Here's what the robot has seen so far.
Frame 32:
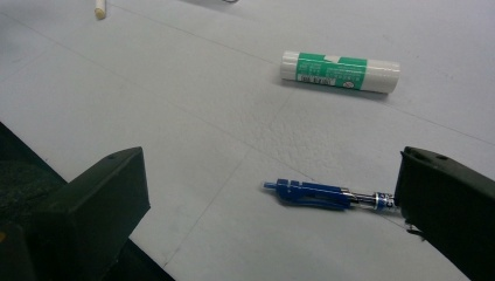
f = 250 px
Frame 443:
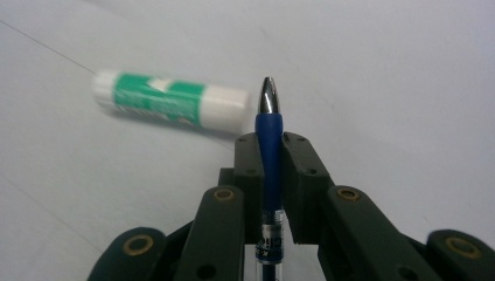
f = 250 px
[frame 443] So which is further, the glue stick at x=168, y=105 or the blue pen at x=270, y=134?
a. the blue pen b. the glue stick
b. the glue stick
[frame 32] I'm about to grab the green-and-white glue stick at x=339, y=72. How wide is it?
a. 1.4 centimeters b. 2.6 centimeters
b. 2.6 centimeters
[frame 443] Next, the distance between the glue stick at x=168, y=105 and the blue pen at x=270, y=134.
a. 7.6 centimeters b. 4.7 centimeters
a. 7.6 centimeters
